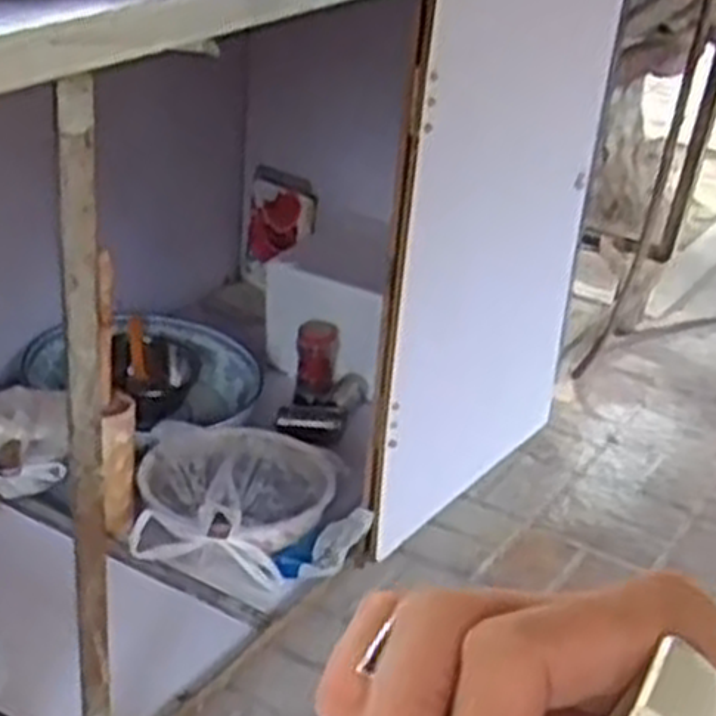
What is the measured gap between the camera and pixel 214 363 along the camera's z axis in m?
1.717

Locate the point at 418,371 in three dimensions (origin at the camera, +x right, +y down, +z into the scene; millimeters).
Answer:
(76, 20, 1553)

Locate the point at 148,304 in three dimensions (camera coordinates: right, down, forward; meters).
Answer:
(-0.352, -0.087, 1.965)

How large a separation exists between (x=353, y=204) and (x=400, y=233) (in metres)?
0.600

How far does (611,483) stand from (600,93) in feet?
1.988

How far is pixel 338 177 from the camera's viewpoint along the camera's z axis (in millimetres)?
1865

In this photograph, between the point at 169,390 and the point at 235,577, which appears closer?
the point at 235,577

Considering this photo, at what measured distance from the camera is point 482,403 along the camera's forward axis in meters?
1.649

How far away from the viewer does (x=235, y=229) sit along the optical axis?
197.3cm

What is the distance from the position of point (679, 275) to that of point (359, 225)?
894 mm

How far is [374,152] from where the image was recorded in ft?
5.928

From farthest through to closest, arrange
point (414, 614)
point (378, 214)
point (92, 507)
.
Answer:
point (378, 214)
point (92, 507)
point (414, 614)

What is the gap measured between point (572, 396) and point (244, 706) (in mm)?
921

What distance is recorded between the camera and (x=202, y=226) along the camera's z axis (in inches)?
76.46

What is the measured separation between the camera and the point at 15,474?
4.482 ft

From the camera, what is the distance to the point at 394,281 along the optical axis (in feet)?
4.350

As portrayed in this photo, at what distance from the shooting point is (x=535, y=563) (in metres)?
1.667

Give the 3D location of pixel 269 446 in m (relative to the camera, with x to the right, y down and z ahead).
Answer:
(-0.115, 0.116, 1.511)

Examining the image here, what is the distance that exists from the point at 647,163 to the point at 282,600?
1775 millimetres

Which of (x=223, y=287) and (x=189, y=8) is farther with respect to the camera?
(x=223, y=287)

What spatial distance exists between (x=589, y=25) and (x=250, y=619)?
785mm

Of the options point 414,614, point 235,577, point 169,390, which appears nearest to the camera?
point 414,614

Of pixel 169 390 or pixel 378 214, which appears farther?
pixel 378 214
